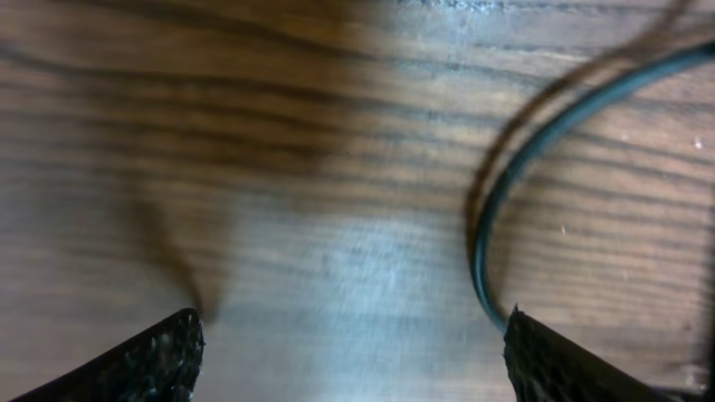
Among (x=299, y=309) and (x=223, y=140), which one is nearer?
(x=223, y=140)

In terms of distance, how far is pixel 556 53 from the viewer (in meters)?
0.074

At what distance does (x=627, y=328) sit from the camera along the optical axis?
0.369 ft

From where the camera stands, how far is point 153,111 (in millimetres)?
75

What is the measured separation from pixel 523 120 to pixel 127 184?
9.0cm

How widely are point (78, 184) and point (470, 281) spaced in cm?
10.0

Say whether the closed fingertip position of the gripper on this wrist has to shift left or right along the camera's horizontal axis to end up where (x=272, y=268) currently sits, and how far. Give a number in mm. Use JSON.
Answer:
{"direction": "left", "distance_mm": 22}

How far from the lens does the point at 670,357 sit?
0.120 meters

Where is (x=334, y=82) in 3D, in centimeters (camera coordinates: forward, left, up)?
(7.4, 0.5, 2.4)

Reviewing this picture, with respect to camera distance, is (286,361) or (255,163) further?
(286,361)

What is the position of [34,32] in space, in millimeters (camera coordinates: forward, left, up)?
(67, 61, 31)

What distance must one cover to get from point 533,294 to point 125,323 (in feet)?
0.378

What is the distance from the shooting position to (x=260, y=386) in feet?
0.376

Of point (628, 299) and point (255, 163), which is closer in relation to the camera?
point (255, 163)

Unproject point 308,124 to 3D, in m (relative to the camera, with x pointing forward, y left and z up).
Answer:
(0.078, 0.011, 0.016)

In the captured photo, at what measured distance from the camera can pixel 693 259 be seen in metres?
0.101

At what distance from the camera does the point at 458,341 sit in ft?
0.363

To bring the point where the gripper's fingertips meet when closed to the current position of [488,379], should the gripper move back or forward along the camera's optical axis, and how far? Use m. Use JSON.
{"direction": "forward", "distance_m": 0.024}

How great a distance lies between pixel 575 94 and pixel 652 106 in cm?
1.9

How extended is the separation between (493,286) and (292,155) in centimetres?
6.6

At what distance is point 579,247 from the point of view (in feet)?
0.318

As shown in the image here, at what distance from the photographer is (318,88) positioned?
75mm

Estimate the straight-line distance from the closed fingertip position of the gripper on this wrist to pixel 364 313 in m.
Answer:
0.009

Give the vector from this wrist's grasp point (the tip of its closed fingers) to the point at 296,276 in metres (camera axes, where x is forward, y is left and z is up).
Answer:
(0.001, 0.015, 0.014)

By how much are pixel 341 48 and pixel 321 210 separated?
0.120 ft
